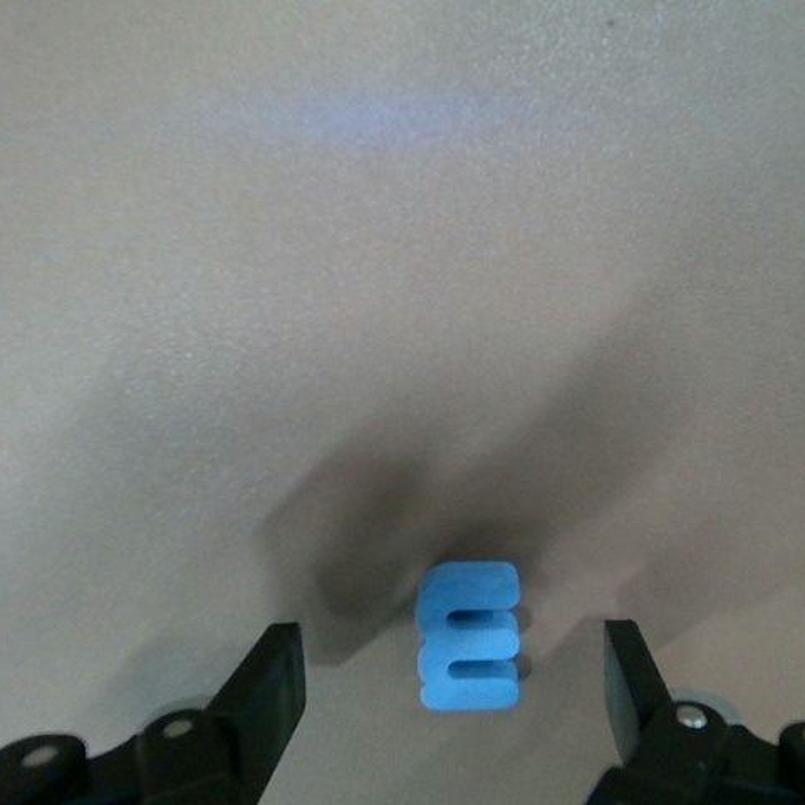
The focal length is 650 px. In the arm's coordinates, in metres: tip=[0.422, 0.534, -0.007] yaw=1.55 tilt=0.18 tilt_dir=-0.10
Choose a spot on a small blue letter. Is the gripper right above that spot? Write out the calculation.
Small blue letter: at (468, 634)
Where the gripper would land: (454, 641)
Error right in the picture ≈ 0.005 m
Error up in the picture ≈ 0.011 m
Picture right, in the arm's axes = (cos(yaw), sin(yaw)) = (cos(1.55), sin(1.55)) = (0.021, 1.000)
Picture up, in the arm's axes = (-sin(yaw), cos(yaw)) = (-1.000, 0.021)
Move = error right * picture right + error up * picture up = 0.005 * (0.021, 1.000) + 0.011 * (-1.000, 0.021) = (-0.011, 0.005) m
Target = tip + move = (0.422, 0.534) + (-0.011, 0.005) = (0.411, 0.539) m
Length of the move = sqrt((-0.011)^2 + 0.005^2) = 0.012 m
Lined up (within 0.02 m)? 0.012 < 0.02, so yes
